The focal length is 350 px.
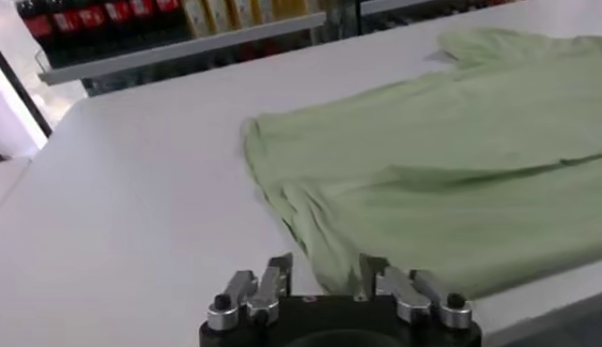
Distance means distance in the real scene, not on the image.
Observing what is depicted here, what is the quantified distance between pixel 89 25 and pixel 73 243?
0.921m

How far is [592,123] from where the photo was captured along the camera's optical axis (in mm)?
372

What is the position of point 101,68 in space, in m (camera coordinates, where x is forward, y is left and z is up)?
(1.069, 0.602, 0.317)

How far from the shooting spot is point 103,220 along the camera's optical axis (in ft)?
1.190

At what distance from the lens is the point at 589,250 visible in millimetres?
250

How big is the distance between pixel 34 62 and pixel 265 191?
1.742 metres

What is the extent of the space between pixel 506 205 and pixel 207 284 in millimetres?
258

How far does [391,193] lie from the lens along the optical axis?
0.323 meters

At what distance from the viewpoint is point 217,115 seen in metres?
0.513

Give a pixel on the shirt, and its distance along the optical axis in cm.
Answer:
[477, 148], 36.4 cm

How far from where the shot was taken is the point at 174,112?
53.5 cm

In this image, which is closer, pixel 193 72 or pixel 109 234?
pixel 109 234

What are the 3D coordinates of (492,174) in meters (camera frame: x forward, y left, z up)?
(0.324, -0.178, -0.001)

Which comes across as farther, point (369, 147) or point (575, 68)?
point (575, 68)

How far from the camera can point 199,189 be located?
0.382 metres

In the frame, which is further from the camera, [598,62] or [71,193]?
[598,62]

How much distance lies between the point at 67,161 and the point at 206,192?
0.230m

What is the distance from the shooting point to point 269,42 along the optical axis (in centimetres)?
133.6
